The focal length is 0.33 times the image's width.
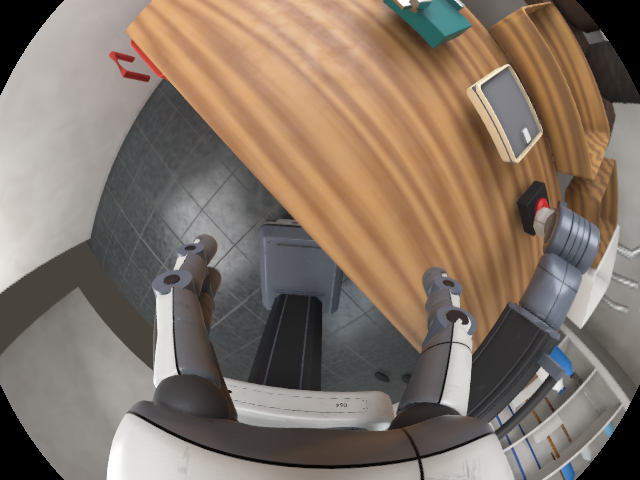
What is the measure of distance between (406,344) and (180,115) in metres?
2.581

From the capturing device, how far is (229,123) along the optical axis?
306mm

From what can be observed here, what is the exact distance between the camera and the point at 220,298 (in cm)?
151.5

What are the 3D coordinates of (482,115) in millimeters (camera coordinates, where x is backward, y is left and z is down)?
(-237, -273, -209)

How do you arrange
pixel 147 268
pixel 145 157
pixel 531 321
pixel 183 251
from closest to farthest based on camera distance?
pixel 183 251 < pixel 531 321 < pixel 145 157 < pixel 147 268

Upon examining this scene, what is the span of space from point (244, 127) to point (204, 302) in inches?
12.52

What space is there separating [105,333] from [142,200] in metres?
2.558

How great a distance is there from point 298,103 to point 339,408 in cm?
58.8

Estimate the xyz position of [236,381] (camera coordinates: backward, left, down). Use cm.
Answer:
(-38.7, 19.3, 32.8)

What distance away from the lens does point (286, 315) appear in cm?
97.3

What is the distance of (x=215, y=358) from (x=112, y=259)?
2546 mm

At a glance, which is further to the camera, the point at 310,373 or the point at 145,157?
the point at 145,157

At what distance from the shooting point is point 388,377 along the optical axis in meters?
1.844

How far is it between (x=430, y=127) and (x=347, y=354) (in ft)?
6.091

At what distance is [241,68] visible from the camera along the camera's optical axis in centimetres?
27.0

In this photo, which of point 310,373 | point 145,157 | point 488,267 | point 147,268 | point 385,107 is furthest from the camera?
point 147,268

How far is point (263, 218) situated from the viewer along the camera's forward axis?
4.235ft

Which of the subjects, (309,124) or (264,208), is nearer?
(309,124)

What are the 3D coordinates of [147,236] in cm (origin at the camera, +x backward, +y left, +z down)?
(-135.0, 143.4, -2.9)

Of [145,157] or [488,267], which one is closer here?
[488,267]

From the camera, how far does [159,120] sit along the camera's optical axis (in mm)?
1045

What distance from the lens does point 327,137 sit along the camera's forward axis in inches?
12.44

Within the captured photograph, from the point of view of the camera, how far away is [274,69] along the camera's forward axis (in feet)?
0.896
